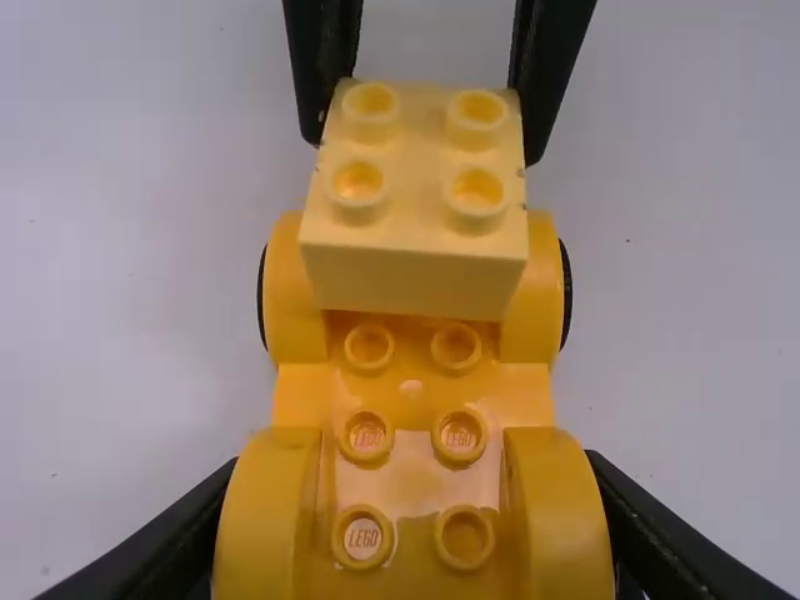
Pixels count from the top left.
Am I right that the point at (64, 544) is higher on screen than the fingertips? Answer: no
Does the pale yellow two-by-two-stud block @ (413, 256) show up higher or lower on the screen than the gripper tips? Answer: higher
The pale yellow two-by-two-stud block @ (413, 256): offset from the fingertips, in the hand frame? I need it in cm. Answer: 0.0 cm to the left / 4.8 cm up / 0.5 cm back
